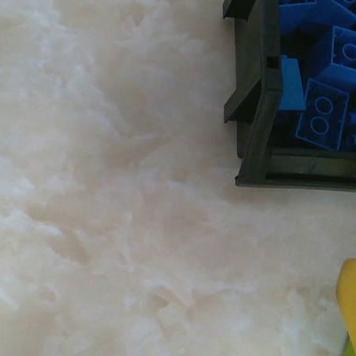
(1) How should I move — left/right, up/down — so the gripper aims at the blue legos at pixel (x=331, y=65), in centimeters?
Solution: Move 11.1cm to the right and 2.0cm up.
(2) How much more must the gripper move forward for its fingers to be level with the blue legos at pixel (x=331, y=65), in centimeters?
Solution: 16.2cm forward.
